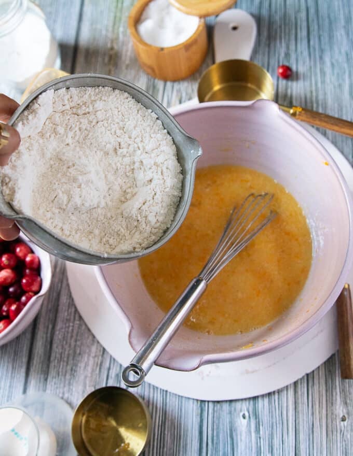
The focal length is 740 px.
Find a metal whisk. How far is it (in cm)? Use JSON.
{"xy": [198, 286], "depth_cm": 67.0}
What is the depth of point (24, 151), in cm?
59.3
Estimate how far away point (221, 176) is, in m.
0.799
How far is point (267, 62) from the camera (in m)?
0.869
